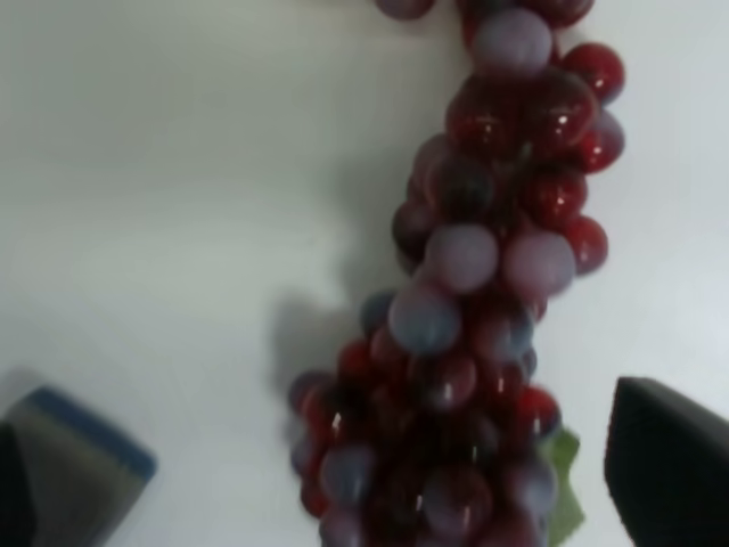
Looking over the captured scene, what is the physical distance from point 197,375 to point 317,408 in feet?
0.222

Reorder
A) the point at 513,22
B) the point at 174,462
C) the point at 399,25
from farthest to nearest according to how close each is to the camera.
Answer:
the point at 174,462, the point at 399,25, the point at 513,22

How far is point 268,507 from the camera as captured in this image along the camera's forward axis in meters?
0.262

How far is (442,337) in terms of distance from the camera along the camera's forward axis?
17.4 cm

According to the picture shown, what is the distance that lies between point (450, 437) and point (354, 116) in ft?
0.341

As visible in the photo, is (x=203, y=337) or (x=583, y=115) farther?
(x=203, y=337)

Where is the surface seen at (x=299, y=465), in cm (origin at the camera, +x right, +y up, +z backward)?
(-2.2, -5.5, -21.6)

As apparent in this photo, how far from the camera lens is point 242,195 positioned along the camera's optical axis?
23.2 cm

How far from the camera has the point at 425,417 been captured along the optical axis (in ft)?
0.622

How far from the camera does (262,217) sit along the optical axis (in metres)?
0.233

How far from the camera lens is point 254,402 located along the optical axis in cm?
25.2

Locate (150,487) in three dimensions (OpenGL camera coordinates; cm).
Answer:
(-8.3, -7.5, -26.5)

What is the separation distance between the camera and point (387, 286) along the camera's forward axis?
23.5 centimetres

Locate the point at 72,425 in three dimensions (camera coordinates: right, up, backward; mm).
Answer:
(-104, -48, -245)

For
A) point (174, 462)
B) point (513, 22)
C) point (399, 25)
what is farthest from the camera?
point (174, 462)

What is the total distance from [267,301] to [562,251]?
110 mm

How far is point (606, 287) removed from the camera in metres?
0.229

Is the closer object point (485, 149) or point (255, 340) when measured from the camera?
point (485, 149)

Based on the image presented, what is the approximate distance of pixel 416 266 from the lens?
198 mm

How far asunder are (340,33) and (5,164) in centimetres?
12.1

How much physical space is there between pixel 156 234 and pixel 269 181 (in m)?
0.044

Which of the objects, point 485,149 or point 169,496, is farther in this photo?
point 169,496

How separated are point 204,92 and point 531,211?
114mm
